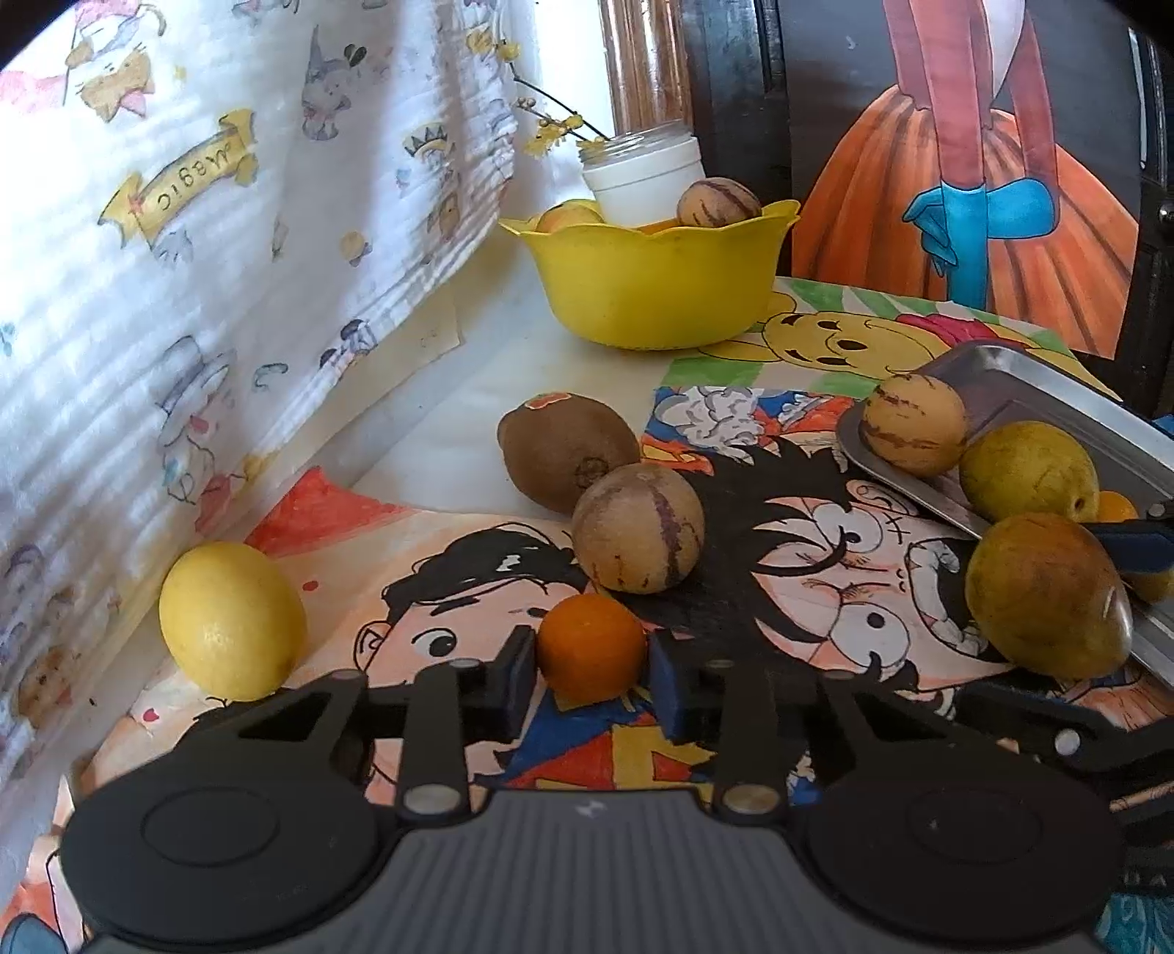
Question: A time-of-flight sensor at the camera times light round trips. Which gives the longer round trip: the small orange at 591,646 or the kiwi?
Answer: the kiwi

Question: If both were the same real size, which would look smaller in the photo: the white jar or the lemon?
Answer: the white jar

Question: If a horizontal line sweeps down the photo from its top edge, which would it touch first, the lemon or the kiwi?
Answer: the kiwi

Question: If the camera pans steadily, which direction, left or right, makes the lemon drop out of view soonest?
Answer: right

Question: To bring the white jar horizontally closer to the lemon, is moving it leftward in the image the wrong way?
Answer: no

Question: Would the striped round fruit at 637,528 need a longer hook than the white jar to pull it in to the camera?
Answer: no

